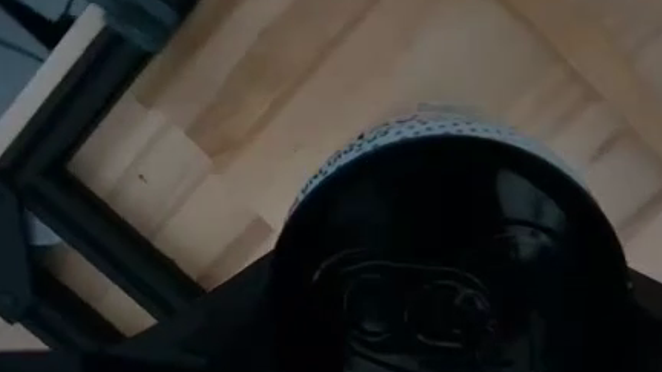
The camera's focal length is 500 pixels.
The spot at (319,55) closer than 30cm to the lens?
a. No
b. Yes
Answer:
b
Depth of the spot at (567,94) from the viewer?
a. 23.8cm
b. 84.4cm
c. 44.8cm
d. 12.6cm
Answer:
a
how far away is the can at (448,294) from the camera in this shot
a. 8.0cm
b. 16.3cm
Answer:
a
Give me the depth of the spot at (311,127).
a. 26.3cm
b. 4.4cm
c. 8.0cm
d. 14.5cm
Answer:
a
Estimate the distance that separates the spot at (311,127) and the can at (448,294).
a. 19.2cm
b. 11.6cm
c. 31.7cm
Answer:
a
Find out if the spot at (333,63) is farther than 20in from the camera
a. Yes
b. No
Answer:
b
